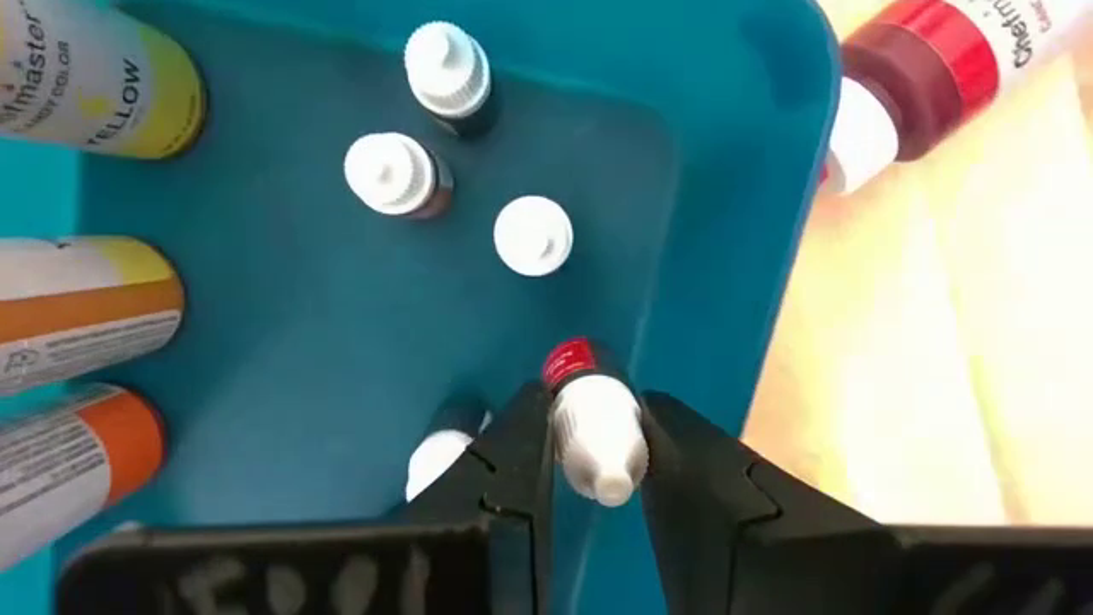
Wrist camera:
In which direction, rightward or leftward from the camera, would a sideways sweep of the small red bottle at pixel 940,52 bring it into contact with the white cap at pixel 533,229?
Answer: leftward
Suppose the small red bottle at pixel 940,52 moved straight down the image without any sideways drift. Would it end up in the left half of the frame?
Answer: no
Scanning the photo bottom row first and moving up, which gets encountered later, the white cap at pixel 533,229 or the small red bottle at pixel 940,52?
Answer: the small red bottle
